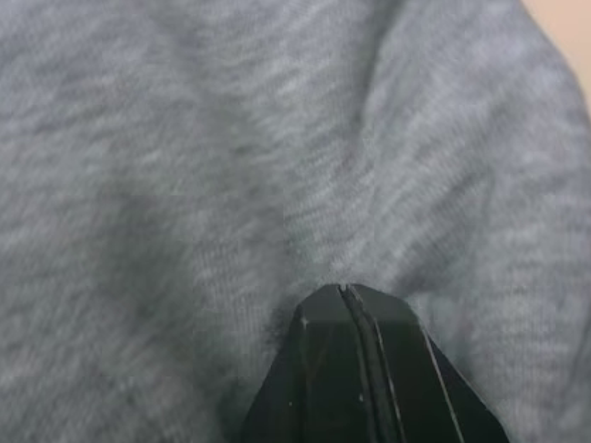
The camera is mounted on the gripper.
> Between the point at column 306, row 153 and the point at column 261, row 409, which is nearer the lens?
A) the point at column 306, row 153
B) the point at column 261, row 409
B) the point at column 261, row 409
> Between the point at column 299, row 299 and the point at column 550, row 413, which is nearer the lens?
A) the point at column 299, row 299
B) the point at column 550, row 413
B) the point at column 550, row 413
> Let me know the depth of the point at column 466, row 374.
A) 3.4 centimeters
B) 5.1 centimeters
C) 7.8 centimeters
C) 7.8 centimeters
